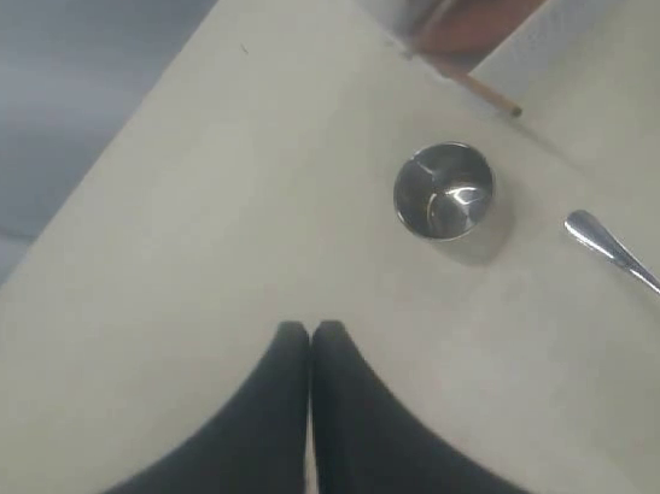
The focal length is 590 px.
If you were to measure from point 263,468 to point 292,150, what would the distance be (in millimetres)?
408

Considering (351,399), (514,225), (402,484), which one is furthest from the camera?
(514,225)

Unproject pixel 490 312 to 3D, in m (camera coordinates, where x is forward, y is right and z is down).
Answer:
(0.377, 0.100, 0.041)

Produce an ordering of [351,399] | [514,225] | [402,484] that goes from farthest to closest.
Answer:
[514,225] → [351,399] → [402,484]

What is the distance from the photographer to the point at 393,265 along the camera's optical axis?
400 millimetres

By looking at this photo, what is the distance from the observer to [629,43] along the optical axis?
0.43 metres

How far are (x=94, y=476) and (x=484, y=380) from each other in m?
0.26

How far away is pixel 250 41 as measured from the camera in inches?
20.54

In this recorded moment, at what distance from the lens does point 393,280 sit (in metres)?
0.40

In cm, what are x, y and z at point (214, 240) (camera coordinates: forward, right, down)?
(45.1, -8.9, -0.5)

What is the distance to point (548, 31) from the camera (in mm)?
421

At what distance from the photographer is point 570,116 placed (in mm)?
419

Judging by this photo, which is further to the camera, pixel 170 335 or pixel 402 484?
pixel 170 335

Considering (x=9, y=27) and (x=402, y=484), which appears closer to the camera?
(x=402, y=484)

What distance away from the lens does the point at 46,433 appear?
43.5 cm

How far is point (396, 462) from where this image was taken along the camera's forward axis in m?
0.07

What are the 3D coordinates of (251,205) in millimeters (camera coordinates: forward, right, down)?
(453, -60, -32)

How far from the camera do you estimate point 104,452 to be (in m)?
0.41

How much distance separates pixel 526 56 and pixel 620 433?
0.820 feet

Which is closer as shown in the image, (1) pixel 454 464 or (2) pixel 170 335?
(1) pixel 454 464

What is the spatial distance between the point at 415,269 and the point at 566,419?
0.402ft

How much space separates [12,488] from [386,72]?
41.0cm

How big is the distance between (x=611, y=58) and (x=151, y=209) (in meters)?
0.37
